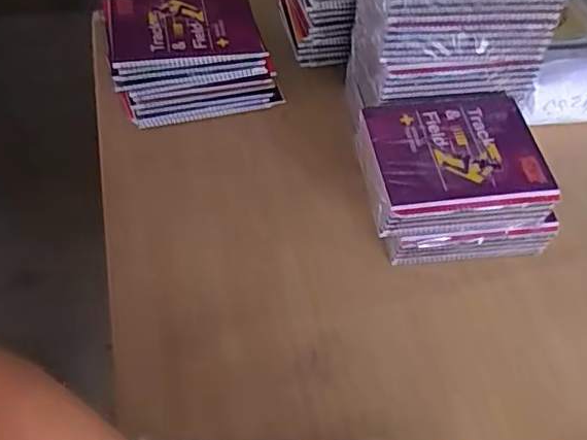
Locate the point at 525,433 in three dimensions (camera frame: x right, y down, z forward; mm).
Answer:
(243, 223, 618)

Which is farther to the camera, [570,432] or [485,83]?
[485,83]

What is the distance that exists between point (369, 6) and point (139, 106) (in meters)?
0.36

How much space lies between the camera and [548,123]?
0.87m

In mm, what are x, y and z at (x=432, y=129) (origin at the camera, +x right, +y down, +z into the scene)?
(170, -112, 713)

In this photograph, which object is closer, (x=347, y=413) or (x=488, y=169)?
(x=347, y=413)

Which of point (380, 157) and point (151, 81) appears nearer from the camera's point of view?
point (380, 157)

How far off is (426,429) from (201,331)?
268 mm

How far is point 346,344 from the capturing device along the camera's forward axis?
0.65 meters

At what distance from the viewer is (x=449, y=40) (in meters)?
0.68

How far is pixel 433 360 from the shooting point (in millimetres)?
641

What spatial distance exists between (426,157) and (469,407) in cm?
28.2

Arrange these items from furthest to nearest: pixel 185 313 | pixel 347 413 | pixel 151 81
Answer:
pixel 151 81, pixel 185 313, pixel 347 413

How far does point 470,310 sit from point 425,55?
305mm

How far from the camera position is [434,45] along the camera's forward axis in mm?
677

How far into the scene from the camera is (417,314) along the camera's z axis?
666mm

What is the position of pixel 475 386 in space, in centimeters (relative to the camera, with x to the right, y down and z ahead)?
(19.6, 18.0, 63.4)

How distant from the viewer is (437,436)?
608 mm

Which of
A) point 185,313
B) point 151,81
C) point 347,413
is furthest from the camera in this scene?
point 151,81

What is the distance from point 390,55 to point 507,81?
0.550 feet

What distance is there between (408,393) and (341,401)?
0.07 meters

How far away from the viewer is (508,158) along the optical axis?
69.8 cm

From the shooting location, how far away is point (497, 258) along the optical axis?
75.7 cm
